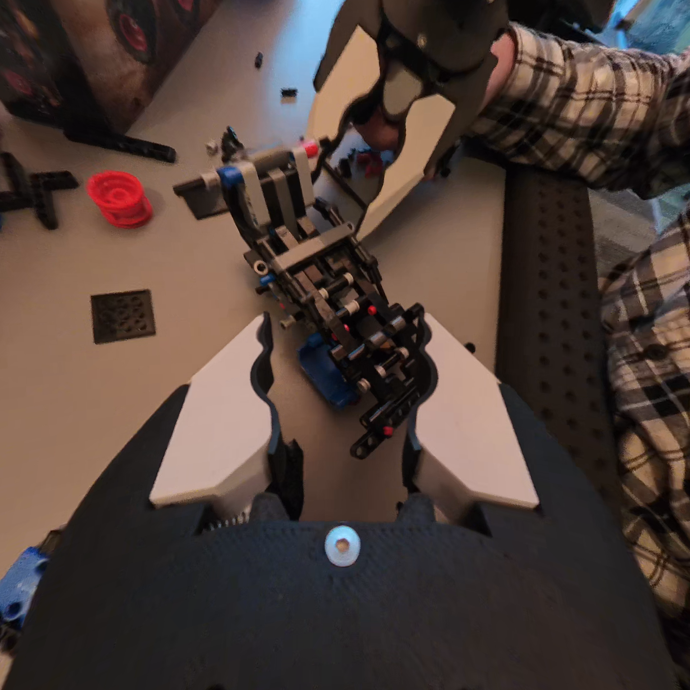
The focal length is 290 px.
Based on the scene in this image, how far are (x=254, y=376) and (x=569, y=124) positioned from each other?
15.02 inches

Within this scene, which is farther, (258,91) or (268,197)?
(258,91)

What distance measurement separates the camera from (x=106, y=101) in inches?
7.95

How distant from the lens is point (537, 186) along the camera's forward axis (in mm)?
309

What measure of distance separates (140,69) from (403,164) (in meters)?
0.221

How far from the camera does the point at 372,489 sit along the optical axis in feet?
0.615

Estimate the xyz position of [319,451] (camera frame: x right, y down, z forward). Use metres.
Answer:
(-0.016, 0.069, 0.187)

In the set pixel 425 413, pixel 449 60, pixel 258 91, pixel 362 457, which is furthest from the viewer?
pixel 258 91

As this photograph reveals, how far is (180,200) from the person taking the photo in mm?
221

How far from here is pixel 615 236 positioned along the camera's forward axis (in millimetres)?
1610

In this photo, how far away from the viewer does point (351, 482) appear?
0.609 feet

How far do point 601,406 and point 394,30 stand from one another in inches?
11.64

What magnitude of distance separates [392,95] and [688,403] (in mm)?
289

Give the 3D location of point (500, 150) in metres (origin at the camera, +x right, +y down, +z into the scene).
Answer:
(0.168, -0.211, 0.313)

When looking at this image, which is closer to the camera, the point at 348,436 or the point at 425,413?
the point at 425,413

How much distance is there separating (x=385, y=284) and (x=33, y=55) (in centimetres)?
26.2

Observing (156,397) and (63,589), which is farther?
(156,397)

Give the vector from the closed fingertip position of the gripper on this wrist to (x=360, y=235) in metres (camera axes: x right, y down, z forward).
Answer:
(0.011, -0.063, 0.057)

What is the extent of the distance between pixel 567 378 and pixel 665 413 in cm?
5.7

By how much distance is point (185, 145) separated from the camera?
238mm

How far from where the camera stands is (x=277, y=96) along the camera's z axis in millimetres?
284

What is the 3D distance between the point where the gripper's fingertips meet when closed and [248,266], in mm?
107

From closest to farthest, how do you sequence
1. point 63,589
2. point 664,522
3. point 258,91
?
1. point 63,589
2. point 664,522
3. point 258,91

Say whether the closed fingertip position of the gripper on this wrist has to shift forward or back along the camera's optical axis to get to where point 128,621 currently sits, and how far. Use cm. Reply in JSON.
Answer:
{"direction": "back", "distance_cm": 11.0}

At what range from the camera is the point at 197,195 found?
0.223 metres

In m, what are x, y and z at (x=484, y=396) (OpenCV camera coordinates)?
(0.041, 0.015, 0.084)

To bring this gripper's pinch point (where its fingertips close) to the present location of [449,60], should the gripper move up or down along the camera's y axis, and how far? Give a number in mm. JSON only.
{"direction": "up", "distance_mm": 152}
